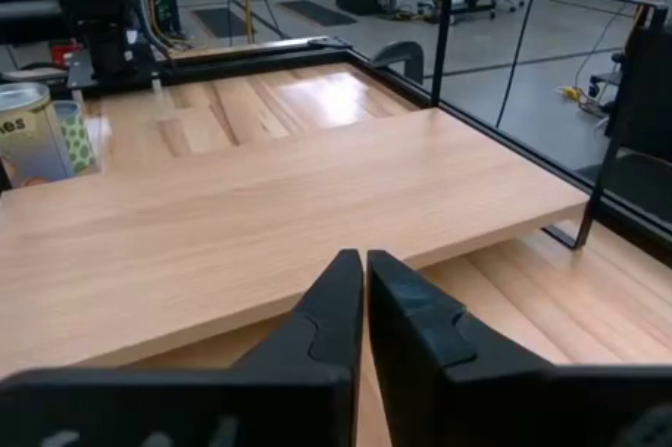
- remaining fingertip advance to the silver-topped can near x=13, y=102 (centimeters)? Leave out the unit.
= 29.4
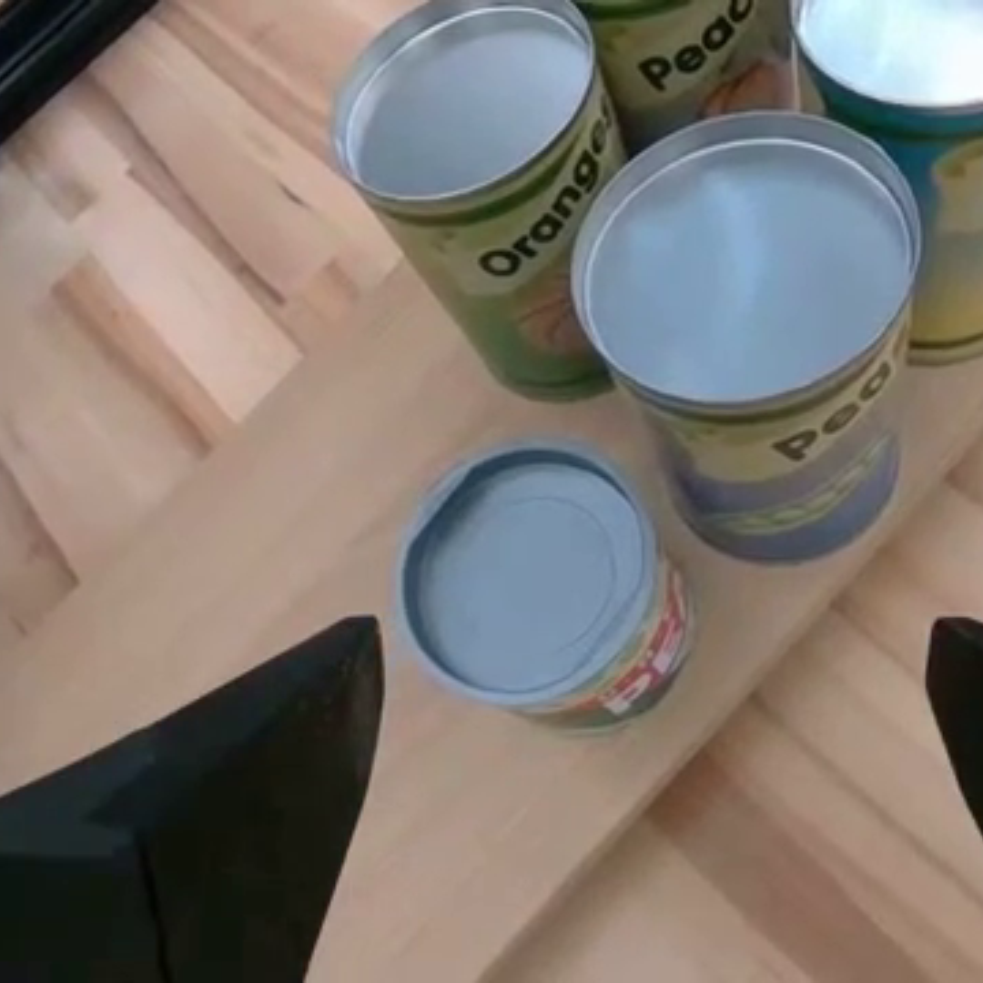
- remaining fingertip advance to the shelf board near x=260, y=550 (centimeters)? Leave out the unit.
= 17.8
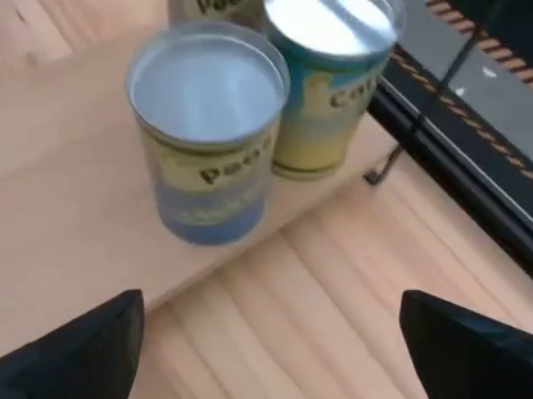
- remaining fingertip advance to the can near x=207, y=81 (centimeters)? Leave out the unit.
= 9.4
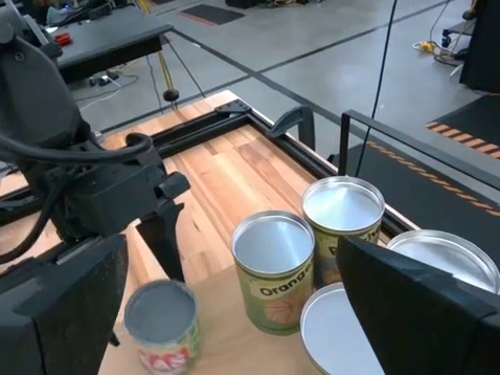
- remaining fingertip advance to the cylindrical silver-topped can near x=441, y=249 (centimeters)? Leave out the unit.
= 11.7
